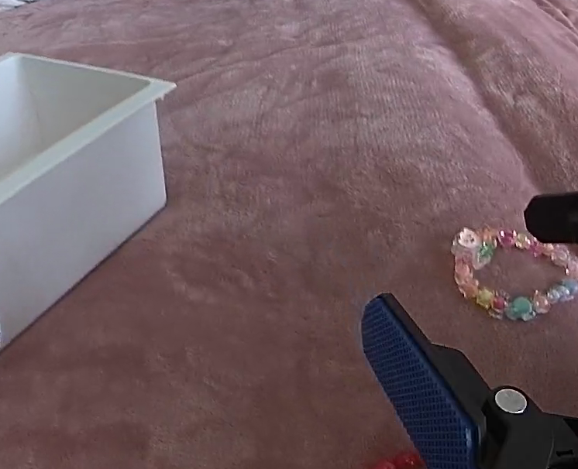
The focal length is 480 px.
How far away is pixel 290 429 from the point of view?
20.6 centimetres

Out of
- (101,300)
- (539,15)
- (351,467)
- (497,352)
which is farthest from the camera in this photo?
(539,15)

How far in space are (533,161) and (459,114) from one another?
0.079 meters

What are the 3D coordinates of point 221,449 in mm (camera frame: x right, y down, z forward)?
(-26, 97, 198)

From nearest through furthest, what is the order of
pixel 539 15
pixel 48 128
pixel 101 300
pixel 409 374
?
1. pixel 409 374
2. pixel 101 300
3. pixel 48 128
4. pixel 539 15

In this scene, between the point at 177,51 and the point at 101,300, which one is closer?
the point at 101,300

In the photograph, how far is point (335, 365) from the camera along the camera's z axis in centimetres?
22.7

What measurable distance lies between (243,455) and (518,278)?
16.9cm

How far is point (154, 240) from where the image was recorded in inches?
11.91

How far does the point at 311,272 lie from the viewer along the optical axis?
10.81 inches

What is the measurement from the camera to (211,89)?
0.448m

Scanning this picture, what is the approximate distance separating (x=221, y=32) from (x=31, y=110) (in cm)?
30.4

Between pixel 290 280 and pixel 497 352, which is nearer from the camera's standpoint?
pixel 497 352

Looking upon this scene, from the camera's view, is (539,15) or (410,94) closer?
(410,94)

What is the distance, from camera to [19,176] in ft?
0.660

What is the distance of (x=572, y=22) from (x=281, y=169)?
0.650m

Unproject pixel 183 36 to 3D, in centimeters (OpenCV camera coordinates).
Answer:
(-13.5, -26.4, 58.6)

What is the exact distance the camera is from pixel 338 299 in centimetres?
25.7

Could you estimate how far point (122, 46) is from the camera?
0.575 metres

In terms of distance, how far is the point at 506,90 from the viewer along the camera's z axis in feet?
1.303

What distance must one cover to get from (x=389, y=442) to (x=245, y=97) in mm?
331

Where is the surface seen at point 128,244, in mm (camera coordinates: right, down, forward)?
(-105, 8, 301)

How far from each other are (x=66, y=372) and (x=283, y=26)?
0.496 m
